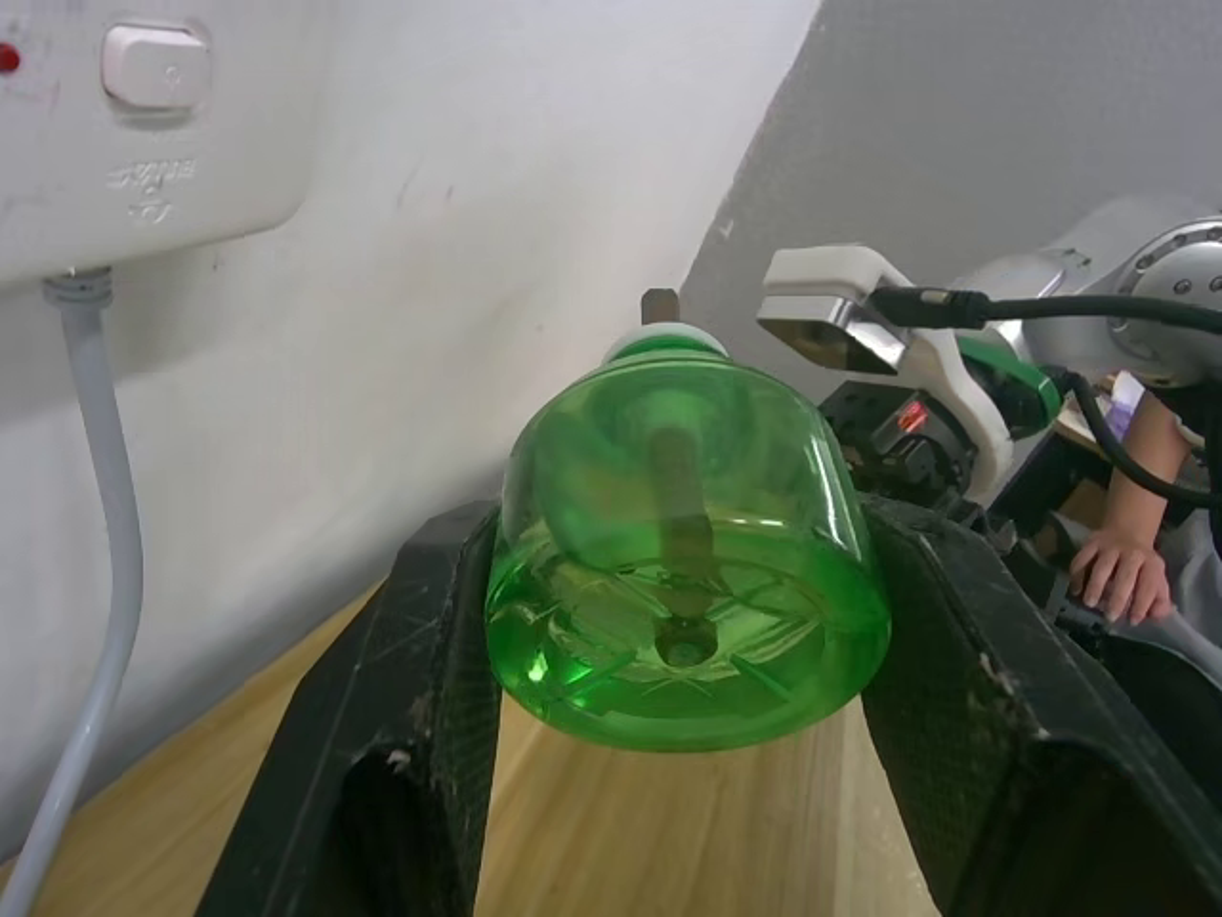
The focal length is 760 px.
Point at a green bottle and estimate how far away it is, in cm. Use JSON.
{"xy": [684, 591], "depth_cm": 7.6}
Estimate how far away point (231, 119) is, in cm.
14.1
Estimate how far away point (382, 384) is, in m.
0.31
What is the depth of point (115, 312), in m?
0.17
